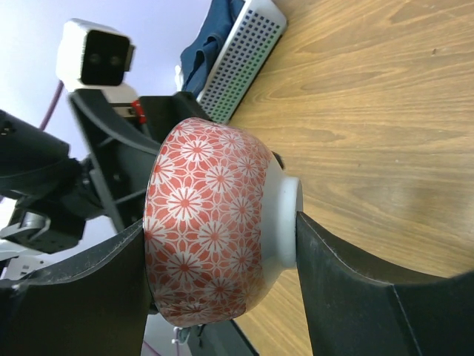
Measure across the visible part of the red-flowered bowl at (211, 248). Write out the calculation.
Physical size: about 9.1 cm
Edges: (211, 322), (230, 127)
Apparent size = sqrt((230 - 211)^2 + (322 - 127)^2) = 196 px
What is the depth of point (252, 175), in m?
0.126
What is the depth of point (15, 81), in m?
0.667
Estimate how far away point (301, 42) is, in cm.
51.1
